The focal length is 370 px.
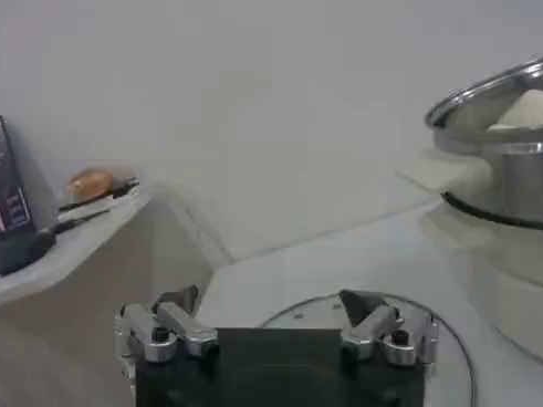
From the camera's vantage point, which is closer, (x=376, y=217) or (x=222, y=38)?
(x=222, y=38)

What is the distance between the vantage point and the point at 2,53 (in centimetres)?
67.2

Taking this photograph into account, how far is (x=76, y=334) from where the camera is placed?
833 mm

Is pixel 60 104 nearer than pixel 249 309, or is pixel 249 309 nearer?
pixel 249 309

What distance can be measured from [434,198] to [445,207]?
0.358 metres

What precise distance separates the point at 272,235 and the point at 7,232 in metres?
0.529

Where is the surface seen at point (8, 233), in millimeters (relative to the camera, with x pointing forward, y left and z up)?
(698, 523, -60)

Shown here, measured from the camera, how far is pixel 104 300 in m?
0.801

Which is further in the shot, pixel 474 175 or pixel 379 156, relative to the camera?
pixel 379 156

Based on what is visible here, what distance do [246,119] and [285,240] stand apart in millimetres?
248

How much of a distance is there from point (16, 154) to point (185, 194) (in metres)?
0.364

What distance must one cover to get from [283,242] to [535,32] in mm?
542

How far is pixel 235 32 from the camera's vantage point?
2.070 ft

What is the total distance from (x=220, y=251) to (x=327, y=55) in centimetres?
42.3

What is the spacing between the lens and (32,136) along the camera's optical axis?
714 mm

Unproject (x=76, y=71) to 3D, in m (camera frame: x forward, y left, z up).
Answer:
(0.671, 0.366, 0.249)

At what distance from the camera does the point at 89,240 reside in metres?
0.510

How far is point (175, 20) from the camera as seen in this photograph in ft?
2.074

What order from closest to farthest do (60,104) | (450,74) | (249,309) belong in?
(249,309) < (450,74) < (60,104)

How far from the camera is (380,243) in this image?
0.619m

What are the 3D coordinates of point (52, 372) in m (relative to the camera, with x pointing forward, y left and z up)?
(0.870, 0.543, -0.419)

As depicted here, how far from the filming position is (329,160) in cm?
68.4

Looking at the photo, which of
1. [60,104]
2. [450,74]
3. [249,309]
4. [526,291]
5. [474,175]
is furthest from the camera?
[60,104]
